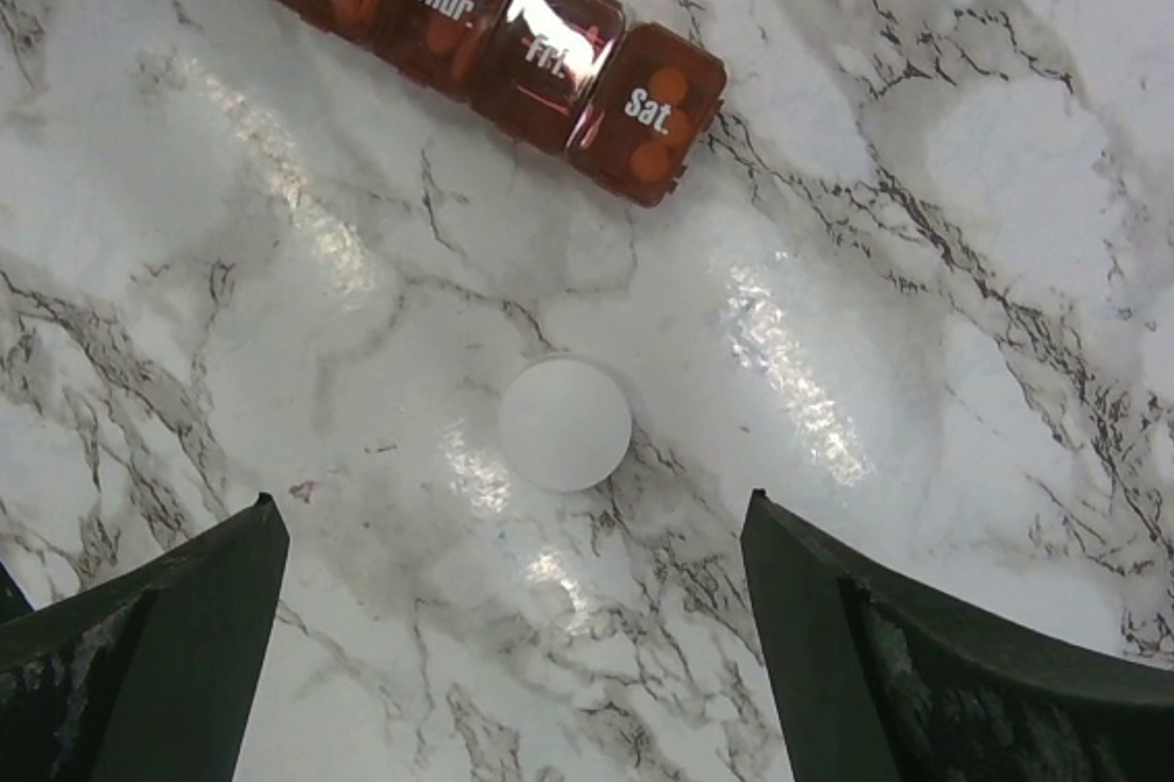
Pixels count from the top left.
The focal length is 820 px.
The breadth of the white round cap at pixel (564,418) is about 3.7 cm.
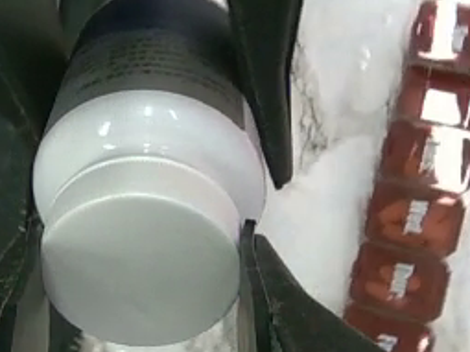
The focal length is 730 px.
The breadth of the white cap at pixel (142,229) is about 3.6 cm.
